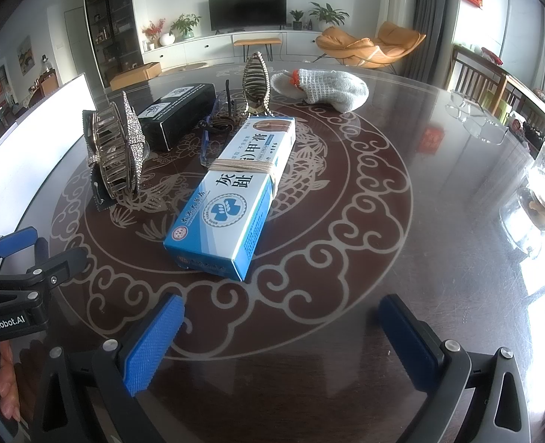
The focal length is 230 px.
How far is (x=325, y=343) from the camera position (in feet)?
0.327

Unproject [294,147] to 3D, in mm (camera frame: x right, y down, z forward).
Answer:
(19, -65, 196)

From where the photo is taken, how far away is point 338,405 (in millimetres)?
79

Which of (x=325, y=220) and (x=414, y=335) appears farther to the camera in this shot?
(x=325, y=220)

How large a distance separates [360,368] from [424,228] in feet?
0.350

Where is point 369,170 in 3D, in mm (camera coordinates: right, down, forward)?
(81, -43, 177)

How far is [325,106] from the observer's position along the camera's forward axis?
0.833 ft

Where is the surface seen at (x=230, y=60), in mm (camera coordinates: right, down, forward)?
(-494, -1866, 2160)

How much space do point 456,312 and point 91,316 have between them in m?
0.232

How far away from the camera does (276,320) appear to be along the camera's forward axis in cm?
10.8

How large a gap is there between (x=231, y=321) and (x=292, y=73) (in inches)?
10.52

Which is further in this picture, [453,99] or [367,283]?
[453,99]

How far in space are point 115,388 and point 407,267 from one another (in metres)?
0.154

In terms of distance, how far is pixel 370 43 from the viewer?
118.9 cm

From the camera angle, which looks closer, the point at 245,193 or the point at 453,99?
the point at 245,193

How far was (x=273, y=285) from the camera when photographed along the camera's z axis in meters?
0.120

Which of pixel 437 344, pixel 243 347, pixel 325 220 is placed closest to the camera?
pixel 437 344

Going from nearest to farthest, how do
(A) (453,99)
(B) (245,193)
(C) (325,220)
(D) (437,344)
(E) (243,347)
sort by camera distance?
(D) (437,344), (E) (243,347), (B) (245,193), (C) (325,220), (A) (453,99)

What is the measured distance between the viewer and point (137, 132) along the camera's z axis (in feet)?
0.517

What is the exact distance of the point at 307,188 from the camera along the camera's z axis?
16.5cm

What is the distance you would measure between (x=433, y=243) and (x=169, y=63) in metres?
3.165

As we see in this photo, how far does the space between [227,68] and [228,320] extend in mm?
467

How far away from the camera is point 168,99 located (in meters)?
0.212
